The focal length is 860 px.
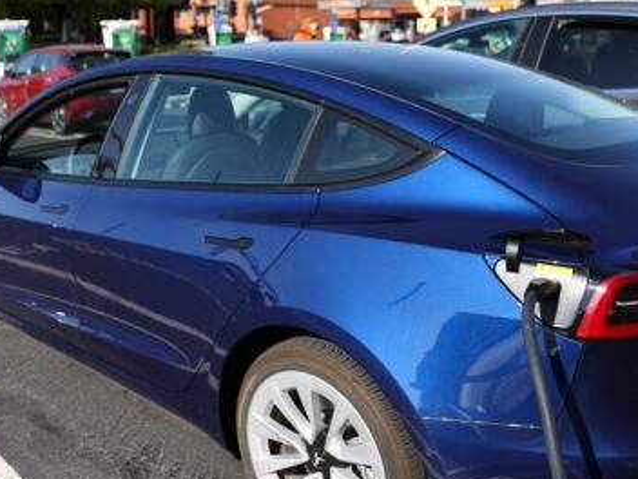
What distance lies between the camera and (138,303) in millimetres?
3116

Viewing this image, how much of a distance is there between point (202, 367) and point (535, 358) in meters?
1.26

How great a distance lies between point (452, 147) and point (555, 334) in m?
0.63

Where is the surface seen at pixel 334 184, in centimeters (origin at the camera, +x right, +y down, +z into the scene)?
(5, -16, 258)

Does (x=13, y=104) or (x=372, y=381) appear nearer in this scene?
(x=372, y=381)

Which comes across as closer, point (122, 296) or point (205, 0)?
point (122, 296)

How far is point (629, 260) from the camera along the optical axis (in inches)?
81.2

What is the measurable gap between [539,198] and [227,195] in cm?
107

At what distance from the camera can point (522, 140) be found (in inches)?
99.9

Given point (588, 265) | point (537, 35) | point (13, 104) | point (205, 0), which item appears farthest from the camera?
point (205, 0)

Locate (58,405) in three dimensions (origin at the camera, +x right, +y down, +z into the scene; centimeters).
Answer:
(-117, 75, 381)

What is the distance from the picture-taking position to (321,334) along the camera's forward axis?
95.1 inches

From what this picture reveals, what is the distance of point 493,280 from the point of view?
2132 mm

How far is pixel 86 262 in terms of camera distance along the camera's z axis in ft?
11.0

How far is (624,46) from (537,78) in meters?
2.11

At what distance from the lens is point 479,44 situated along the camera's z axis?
6.04 m

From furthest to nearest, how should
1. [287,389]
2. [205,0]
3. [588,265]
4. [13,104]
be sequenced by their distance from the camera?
[205,0] → [13,104] → [287,389] → [588,265]

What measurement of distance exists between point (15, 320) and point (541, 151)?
264cm

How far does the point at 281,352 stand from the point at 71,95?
6.11 ft

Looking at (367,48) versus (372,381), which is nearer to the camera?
(372,381)

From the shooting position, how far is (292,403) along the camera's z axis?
8.57ft

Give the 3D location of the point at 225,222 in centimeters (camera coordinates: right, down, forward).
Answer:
(-30, -6, 279)

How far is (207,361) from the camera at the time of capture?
2.85 meters
